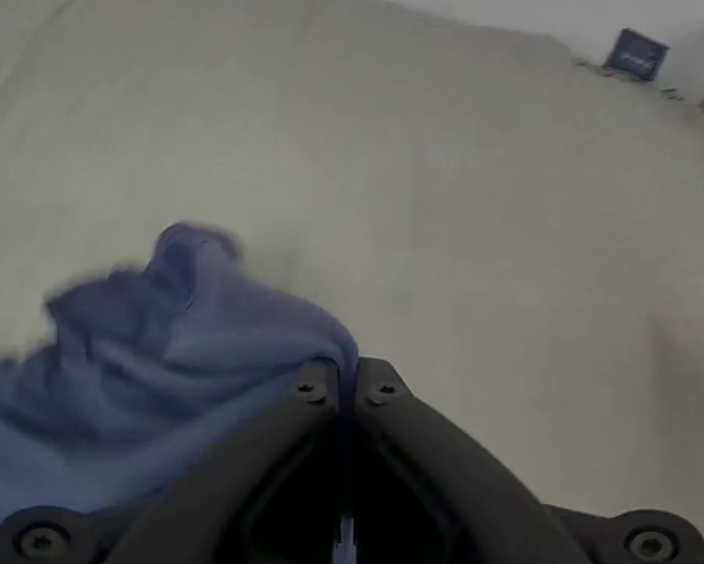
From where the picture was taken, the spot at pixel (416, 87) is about 589 mm away.
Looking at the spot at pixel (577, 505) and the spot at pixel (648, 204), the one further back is the spot at pixel (648, 204).
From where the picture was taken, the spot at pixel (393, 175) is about 460 mm away.
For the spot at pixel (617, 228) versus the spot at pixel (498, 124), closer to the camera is the spot at pixel (617, 228).
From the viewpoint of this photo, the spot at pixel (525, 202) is 488 mm away.
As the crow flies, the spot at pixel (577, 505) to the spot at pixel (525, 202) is 333 mm.
